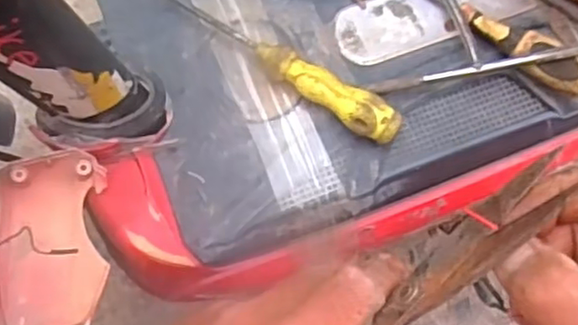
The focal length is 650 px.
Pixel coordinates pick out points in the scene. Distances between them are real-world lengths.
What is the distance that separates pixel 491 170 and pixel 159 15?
28.8cm

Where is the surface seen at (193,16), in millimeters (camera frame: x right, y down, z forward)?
(-74, -113, 509)

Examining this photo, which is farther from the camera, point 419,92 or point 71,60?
point 419,92

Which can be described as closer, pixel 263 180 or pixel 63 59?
pixel 63 59

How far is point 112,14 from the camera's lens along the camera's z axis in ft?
1.679

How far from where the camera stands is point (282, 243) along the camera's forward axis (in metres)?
0.477

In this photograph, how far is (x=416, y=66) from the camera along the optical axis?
1.674 ft

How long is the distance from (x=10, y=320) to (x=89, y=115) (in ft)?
0.506

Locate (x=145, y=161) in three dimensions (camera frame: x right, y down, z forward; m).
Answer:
(-0.104, 0.000, 0.472)

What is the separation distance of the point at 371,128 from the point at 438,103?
67 millimetres

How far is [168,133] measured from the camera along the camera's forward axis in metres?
0.485

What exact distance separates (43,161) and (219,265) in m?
0.142

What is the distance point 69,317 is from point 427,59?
0.331 meters

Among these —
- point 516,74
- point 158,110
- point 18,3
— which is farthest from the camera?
point 516,74

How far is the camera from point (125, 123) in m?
0.456

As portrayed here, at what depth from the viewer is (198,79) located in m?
0.499

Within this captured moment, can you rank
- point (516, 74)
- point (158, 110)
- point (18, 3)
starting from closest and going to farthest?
1. point (18, 3)
2. point (158, 110)
3. point (516, 74)

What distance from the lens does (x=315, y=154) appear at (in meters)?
0.484

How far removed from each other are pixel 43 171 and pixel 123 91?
7.7 cm

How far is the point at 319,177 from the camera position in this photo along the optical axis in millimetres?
478

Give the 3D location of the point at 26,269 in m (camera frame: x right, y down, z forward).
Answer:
(-0.184, 0.076, 0.452)

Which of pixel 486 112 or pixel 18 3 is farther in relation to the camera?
pixel 486 112

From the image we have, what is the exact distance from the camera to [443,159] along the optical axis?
1.618 feet
